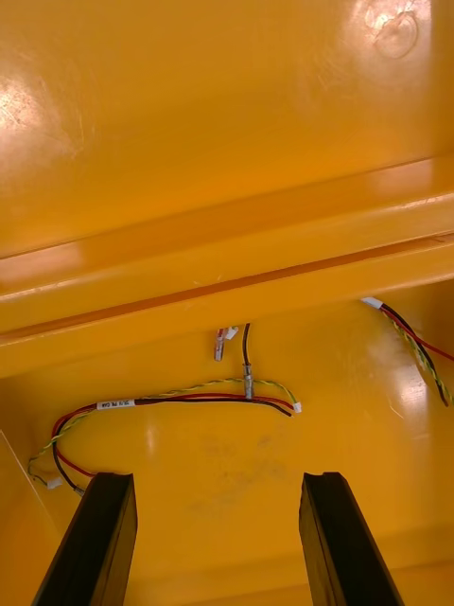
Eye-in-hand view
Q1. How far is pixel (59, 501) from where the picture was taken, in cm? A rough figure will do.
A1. It's roughly 26 centimeters from the lens.

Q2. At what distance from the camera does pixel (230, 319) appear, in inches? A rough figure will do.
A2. 6 inches.

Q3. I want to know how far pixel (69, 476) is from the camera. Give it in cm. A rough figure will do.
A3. Looks like 25 centimeters.

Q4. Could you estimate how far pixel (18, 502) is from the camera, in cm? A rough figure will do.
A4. Approximately 24 centimeters.

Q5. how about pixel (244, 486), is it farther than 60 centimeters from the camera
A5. No

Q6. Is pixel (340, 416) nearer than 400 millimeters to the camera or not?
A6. Yes

